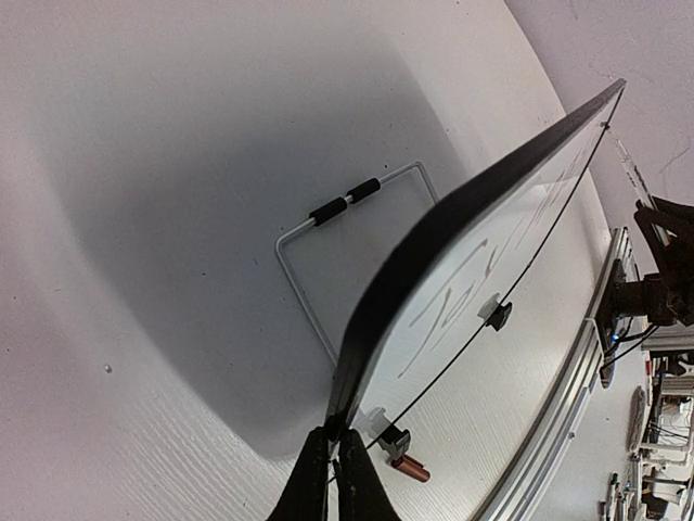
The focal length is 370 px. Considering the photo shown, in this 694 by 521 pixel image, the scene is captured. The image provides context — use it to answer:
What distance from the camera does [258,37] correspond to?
245mm

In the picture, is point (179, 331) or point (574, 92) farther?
point (574, 92)

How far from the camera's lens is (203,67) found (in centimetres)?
21.8

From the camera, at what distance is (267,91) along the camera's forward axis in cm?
24.2

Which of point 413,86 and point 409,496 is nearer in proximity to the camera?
point 409,496

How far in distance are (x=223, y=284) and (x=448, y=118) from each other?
27.7 centimetres

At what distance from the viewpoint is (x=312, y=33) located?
0.27 m

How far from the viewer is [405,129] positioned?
311mm

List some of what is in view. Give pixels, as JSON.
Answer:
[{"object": "white wire stand", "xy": [329, 212]}]

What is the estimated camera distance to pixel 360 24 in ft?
1.00

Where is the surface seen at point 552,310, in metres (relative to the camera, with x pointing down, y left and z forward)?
(0.073, -0.275, 0.414)

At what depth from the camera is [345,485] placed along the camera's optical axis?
0.219ft

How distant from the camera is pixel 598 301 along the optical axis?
49.7cm

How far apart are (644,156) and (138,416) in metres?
0.82

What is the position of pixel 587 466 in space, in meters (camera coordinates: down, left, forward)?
(0.355, -0.418, 0.449)

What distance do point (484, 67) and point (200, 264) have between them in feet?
1.41

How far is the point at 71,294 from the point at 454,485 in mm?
340

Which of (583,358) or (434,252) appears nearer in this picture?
(434,252)
